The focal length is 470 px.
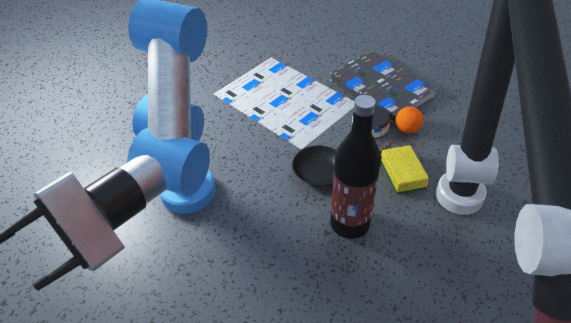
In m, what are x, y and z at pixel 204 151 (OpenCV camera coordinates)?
(-0.123, -0.015, 0.719)

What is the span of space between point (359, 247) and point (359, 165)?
0.653ft

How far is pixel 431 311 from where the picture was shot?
30.95 inches

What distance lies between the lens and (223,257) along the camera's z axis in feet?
2.846

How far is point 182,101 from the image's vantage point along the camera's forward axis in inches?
28.19

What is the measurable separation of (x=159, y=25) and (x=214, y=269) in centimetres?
42.7

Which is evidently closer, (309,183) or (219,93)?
(309,183)

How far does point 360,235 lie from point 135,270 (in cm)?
41.6

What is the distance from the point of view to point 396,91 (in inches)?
45.01

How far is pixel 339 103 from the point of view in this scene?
3.795 ft

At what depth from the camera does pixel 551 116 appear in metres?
0.512

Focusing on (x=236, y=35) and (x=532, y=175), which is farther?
(x=236, y=35)

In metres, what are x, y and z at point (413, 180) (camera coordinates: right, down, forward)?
(0.255, 0.037, 0.939)

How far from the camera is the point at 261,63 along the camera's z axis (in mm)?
1278

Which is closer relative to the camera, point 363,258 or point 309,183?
point 363,258

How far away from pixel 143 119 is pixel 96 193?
0.207 meters

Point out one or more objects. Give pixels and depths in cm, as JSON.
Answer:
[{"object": "sponge", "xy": [404, 169], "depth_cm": 95.8}, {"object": "bowl", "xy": [315, 165], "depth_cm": 101.3}, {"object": "book", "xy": [383, 83], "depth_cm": 116.6}, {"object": "bottle", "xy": [355, 174], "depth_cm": 75.6}]

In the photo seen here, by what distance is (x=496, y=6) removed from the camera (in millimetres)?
720
